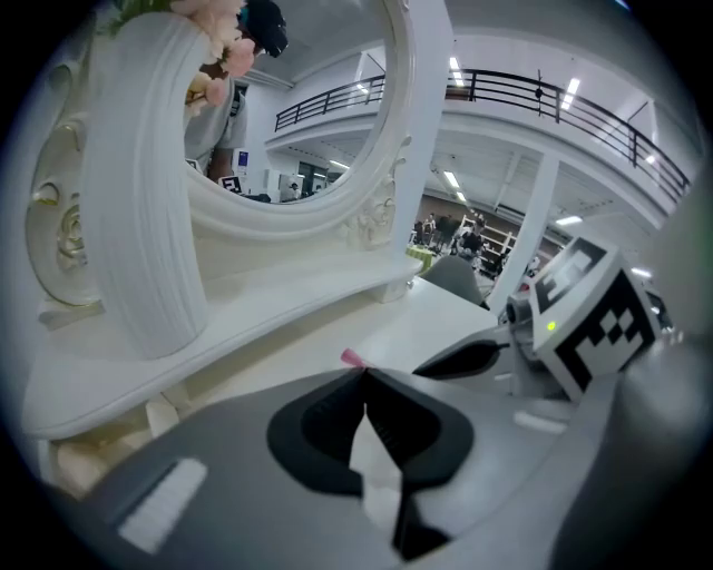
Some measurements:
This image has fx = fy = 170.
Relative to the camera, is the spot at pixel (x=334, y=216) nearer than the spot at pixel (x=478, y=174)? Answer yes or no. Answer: yes
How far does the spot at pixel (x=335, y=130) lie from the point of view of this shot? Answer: 2.970 meters
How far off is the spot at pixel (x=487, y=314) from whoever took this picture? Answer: 0.476 meters
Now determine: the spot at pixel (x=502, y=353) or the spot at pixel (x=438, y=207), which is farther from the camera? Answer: the spot at pixel (x=438, y=207)
